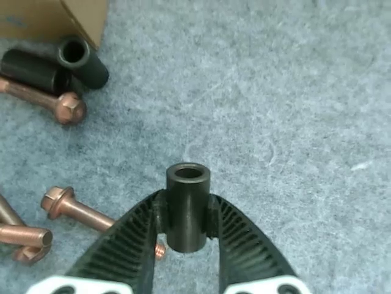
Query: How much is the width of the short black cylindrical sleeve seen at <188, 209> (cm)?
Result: 1.6 cm.
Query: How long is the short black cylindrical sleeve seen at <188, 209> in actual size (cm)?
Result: 3.8 cm.
